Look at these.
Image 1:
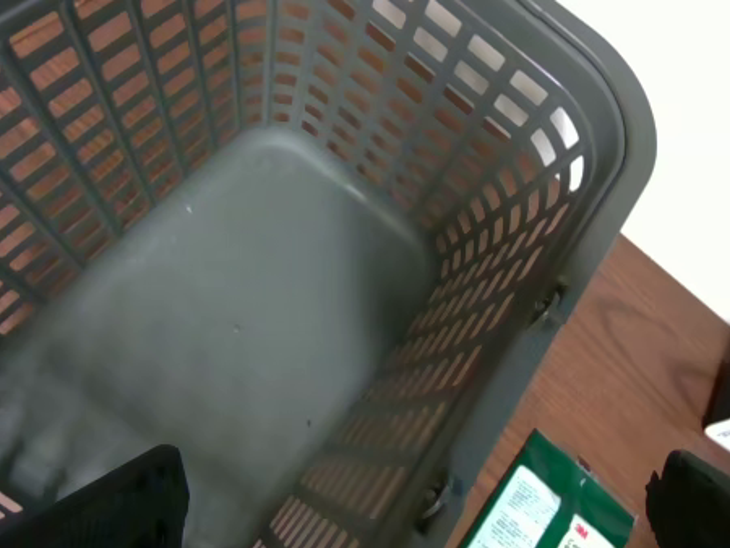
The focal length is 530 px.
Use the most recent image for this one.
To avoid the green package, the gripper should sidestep left.
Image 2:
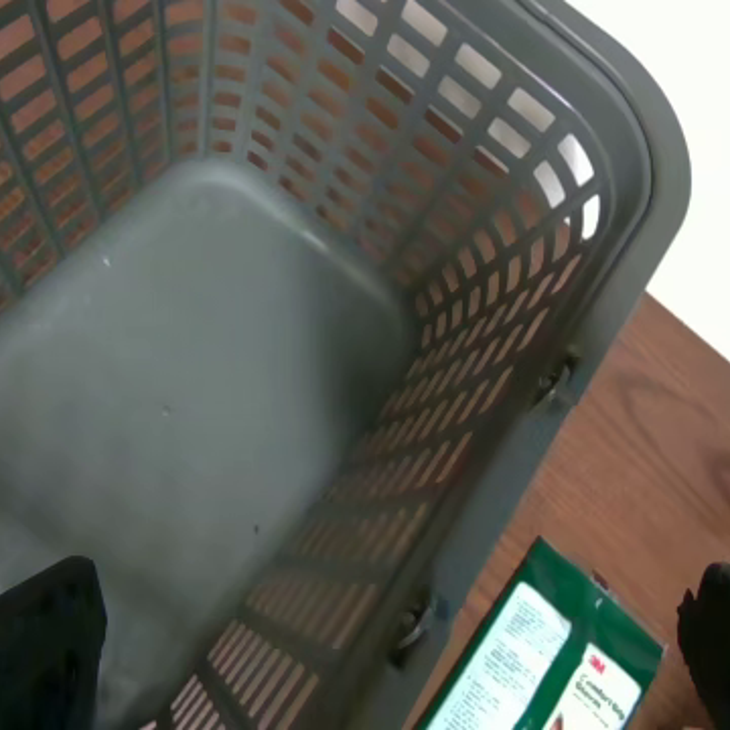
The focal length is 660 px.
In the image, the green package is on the right.
